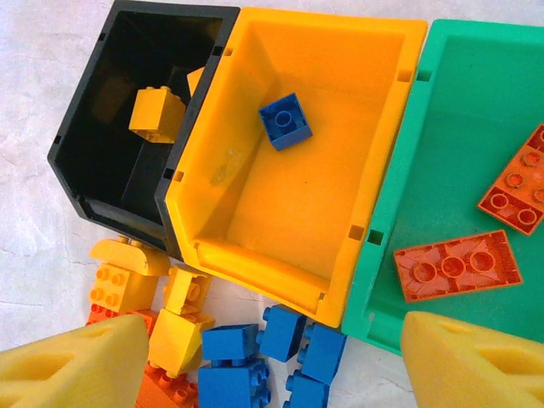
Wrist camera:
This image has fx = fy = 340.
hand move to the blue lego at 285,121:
right by 1.1 centimeters / up by 1.5 centimeters / forward by 19.9 centimeters
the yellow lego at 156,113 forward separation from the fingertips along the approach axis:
22.4 centimeters
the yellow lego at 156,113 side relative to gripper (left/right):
left
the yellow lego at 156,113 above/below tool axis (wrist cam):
up by 1.7 centimeters
